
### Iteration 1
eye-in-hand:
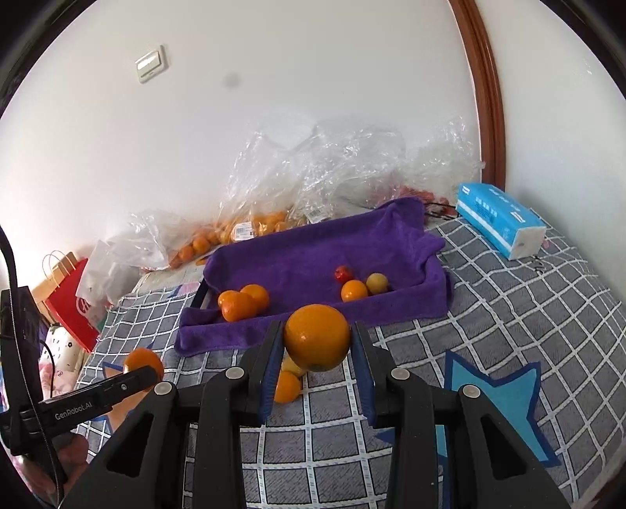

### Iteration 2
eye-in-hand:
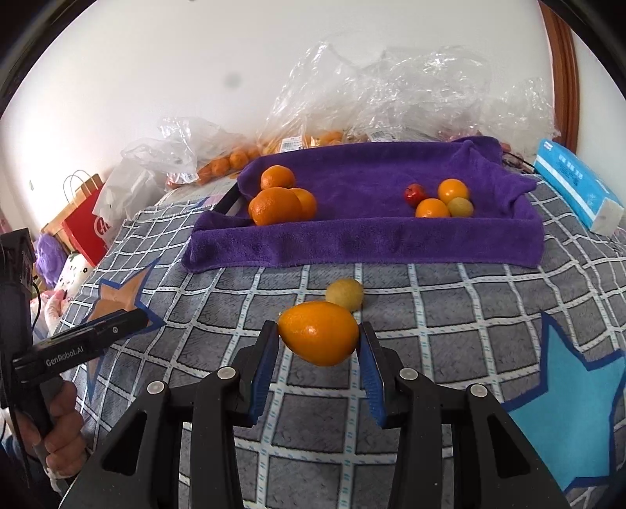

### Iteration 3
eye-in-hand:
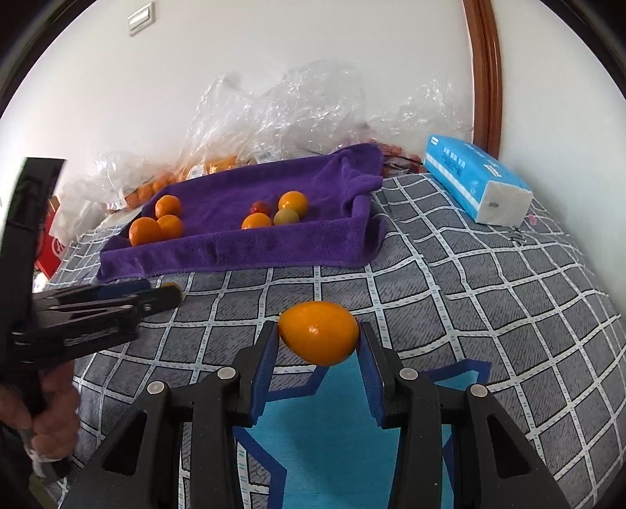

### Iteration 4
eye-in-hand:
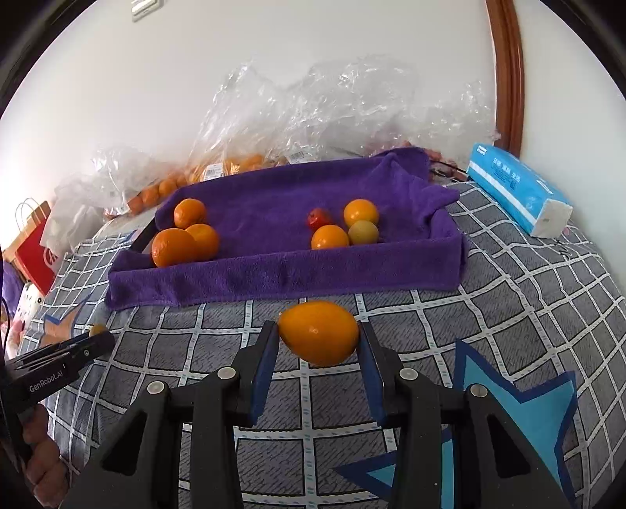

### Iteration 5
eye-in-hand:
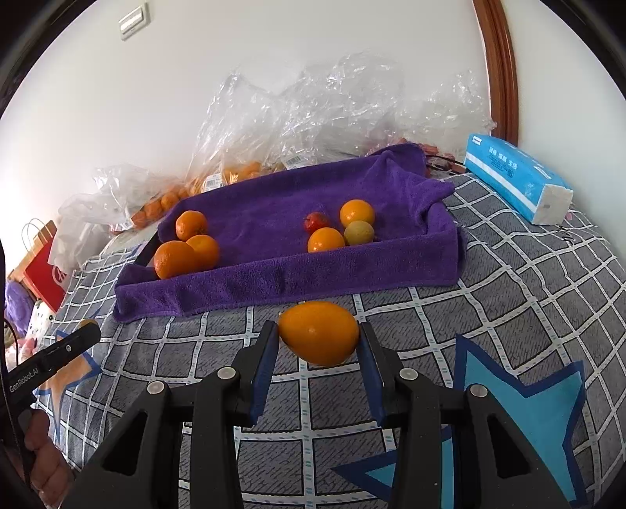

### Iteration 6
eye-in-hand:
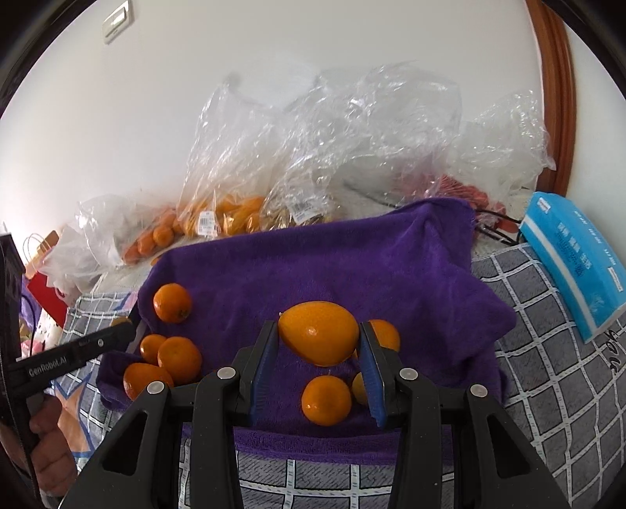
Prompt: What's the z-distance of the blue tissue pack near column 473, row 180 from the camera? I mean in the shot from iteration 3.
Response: 20.9 centimeters

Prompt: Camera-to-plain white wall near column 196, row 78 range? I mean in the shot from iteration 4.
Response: 33.4 centimeters

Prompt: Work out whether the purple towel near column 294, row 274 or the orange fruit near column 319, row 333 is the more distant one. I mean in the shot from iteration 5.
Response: The purple towel

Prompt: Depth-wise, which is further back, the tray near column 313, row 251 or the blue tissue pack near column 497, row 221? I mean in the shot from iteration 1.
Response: The tray

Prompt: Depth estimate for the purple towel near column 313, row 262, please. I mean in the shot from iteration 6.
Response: 25.3 centimeters

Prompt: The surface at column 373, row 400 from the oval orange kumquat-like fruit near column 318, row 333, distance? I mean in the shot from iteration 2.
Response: 3.8 centimeters

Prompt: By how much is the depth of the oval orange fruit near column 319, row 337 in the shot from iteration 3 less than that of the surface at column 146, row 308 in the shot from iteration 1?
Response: 28.4 centimeters

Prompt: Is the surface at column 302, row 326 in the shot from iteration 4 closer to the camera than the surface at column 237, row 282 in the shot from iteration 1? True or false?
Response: True

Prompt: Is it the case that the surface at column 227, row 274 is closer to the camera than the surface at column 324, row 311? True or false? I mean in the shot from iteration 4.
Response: False

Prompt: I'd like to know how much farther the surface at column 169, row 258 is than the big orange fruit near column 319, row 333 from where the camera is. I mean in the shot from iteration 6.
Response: 17.3 centimeters

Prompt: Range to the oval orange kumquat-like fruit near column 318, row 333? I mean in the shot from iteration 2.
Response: 10.1 centimeters

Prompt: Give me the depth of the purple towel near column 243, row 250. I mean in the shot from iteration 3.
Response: 20.6 centimeters

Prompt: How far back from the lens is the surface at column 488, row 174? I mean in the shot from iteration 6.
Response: 25.8 centimeters

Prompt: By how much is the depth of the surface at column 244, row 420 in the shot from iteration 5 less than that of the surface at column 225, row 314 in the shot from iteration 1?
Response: 19.7 centimeters

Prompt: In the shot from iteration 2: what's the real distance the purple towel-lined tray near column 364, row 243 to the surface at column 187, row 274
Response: 17.7 centimeters

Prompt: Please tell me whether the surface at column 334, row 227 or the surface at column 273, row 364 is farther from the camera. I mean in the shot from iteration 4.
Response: The surface at column 334, row 227

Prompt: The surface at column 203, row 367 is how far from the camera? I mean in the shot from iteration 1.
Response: 25.0 centimeters

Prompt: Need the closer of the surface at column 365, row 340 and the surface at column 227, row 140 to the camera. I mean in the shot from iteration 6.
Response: The surface at column 365, row 340

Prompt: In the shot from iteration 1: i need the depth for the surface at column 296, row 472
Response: 14.0 centimeters

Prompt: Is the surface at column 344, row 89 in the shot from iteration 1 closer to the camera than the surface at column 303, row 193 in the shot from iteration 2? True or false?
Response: False

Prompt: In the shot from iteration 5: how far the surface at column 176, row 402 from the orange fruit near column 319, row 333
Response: 6.4 centimeters

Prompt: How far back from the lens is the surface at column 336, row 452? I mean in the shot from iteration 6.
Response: 10.1 centimeters

